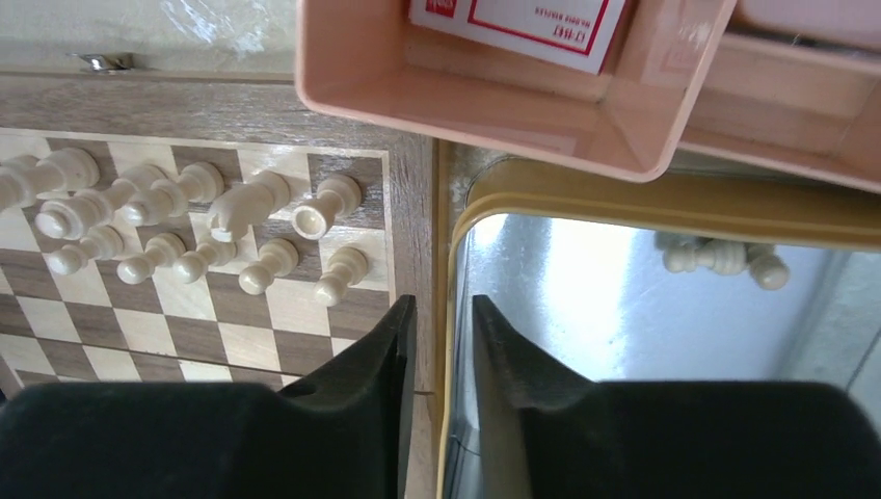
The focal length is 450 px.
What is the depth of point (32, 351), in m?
0.265
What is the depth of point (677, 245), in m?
0.188
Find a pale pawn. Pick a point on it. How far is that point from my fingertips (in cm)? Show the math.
Where the fingertips would meet: at (444, 303), depth ≈ 15.0 cm
Pale pawn: at (166, 248), depth ≈ 20.3 cm
Forward = object depth − fingertip depth = 20.3 − 15.0 = 5.3 cm
Right of the fingertips ≈ -12.7 cm
Down from the fingertips ≈ -1.9 cm
Distance = √(forward² + right² + down²) = √(5.3² + (-12.7)² + (-1.9)²) = 13.9 cm
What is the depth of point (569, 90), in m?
0.168
